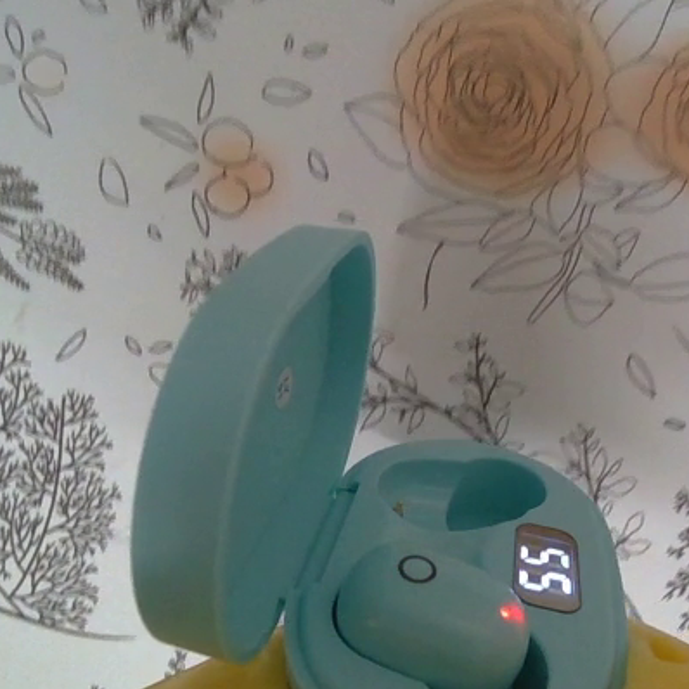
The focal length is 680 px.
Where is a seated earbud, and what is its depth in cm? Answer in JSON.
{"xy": [428, 615], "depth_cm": 6.7}
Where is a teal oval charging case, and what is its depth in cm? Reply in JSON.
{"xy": [251, 527], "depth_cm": 7.2}
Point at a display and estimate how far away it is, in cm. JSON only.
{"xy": [547, 575], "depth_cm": 8.1}
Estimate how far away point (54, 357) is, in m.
0.128
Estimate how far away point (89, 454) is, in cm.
12.9
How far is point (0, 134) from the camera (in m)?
0.127
